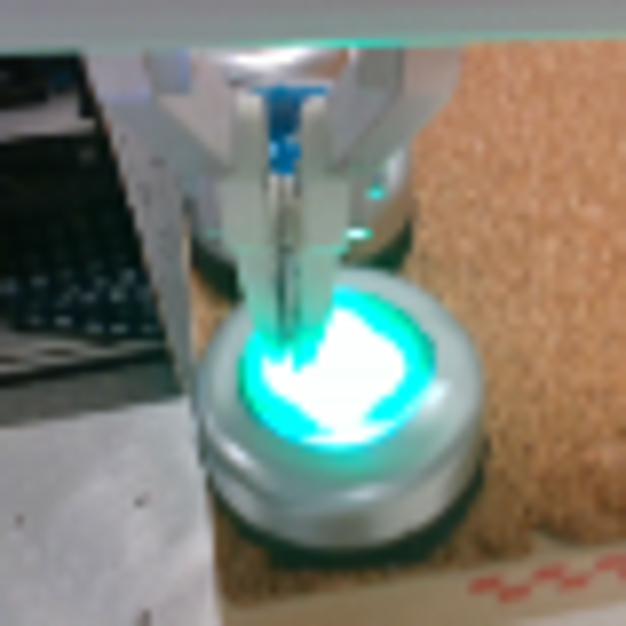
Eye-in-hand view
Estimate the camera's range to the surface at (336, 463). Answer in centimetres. About 17.9 centimeters.
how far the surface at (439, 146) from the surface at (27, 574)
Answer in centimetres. Roughly 53.0 centimeters in a straight line.
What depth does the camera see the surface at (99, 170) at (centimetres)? Somewhere near 163.7 centimeters.
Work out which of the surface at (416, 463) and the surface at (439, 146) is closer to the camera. That's the surface at (416, 463).
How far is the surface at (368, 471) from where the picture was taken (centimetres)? Estimated at 17.8 centimeters.
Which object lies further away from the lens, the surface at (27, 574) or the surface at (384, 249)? The farther one is the surface at (27, 574).
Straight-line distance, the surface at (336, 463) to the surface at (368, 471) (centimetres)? The distance is about 0.7 centimeters.
